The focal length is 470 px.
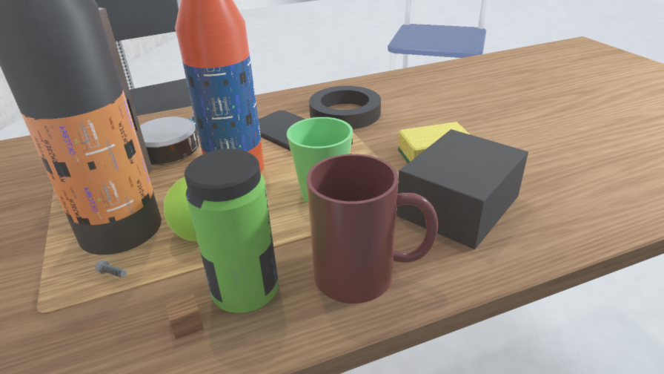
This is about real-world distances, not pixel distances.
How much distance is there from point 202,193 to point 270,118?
39.3cm

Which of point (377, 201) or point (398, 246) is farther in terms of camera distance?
point (398, 246)

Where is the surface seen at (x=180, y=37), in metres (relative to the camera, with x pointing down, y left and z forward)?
(-0.159, 0.161, 0.500)

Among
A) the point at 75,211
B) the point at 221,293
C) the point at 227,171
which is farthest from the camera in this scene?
the point at 75,211

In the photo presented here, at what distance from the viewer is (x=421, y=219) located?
1.658ft

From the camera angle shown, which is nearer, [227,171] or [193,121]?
[227,171]

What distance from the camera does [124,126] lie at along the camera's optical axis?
1.460 ft

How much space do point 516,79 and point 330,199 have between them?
2.034 feet

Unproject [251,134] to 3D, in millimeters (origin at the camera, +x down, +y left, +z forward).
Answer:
(-64, 98, 571)

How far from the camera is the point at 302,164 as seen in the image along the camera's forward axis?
512mm

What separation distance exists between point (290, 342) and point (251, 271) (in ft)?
0.220

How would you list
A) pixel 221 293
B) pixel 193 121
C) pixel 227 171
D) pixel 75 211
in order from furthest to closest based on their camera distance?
pixel 193 121 > pixel 75 211 > pixel 221 293 > pixel 227 171

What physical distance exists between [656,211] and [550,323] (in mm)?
1034

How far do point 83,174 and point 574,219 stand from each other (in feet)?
1.650

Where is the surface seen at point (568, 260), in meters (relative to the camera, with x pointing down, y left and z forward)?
(0.072, -0.232, 0.462)

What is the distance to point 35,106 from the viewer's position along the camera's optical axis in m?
0.394

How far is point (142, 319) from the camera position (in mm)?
418

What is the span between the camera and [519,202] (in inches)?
21.31

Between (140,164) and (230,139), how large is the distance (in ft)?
0.376

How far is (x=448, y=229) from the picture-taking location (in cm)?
48.7

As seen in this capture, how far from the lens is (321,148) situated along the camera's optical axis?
0.490 m

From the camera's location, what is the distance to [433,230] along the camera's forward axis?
1.333 ft
